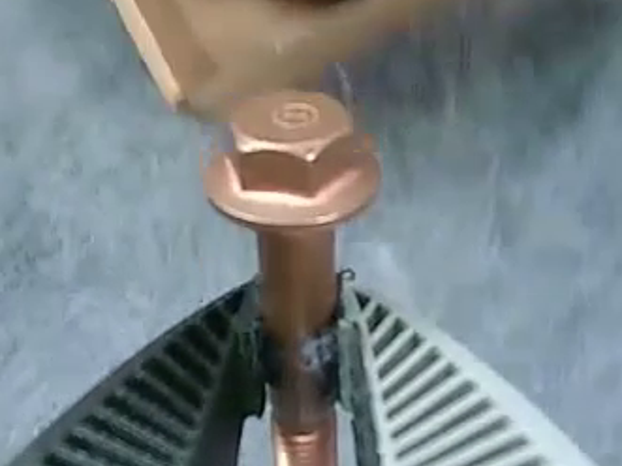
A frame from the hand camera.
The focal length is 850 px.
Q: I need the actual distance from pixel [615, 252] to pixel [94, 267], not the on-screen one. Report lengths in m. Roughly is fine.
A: 0.15 metres
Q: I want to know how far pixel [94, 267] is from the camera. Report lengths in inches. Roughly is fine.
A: 10 inches
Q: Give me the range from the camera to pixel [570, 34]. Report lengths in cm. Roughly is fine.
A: 23 centimetres
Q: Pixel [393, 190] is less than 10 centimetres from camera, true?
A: Nope
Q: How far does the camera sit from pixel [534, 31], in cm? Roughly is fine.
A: 24 centimetres
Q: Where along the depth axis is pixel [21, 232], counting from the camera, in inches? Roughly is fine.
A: 10 inches
